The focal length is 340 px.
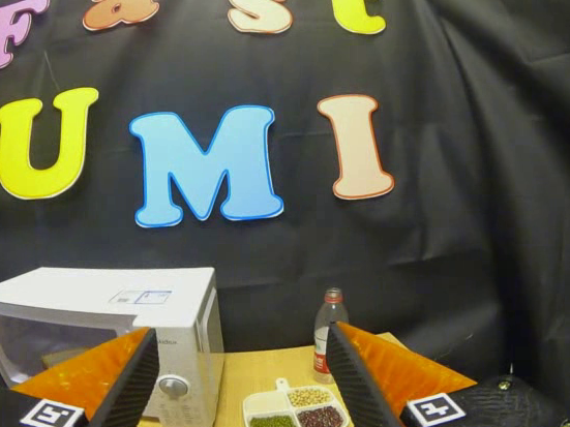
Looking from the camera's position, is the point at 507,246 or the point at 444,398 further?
the point at 507,246

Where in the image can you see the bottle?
[323,355]

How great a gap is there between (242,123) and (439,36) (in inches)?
27.93

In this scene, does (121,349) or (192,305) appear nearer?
(121,349)

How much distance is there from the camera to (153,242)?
0.707 m

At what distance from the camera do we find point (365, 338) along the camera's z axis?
0.444ft

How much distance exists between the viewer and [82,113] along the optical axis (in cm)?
66.7

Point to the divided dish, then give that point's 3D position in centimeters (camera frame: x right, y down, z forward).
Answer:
[296,414], at (3.1, 35.2, 42.7)

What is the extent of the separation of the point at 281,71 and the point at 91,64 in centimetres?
50.8

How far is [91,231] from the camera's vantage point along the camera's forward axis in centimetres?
67.7

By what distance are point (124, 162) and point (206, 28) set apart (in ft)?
1.538

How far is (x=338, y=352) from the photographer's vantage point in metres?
0.136

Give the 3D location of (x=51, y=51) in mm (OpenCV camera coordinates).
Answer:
(-635, -512, 645)

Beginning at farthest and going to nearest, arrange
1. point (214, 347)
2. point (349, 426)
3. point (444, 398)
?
1. point (214, 347)
2. point (349, 426)
3. point (444, 398)

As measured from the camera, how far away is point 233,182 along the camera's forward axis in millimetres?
743

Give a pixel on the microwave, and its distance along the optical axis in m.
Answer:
(130, 300), 0.447 m

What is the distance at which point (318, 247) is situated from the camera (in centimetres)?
76.9

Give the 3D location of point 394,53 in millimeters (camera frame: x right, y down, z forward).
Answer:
(339, -517, 830)

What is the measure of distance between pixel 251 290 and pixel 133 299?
329mm

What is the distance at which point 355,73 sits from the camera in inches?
31.88
